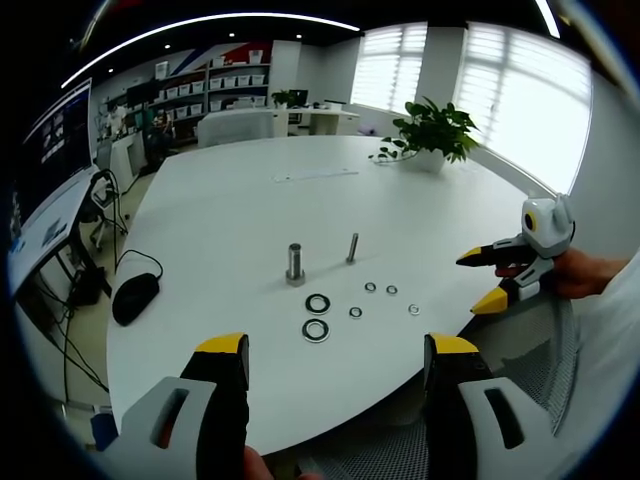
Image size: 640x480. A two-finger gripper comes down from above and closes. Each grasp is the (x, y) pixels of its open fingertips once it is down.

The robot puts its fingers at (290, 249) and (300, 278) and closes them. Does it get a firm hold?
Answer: Yes

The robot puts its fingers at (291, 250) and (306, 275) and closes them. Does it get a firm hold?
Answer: Yes

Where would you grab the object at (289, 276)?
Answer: [[283, 263], [306, 262]]

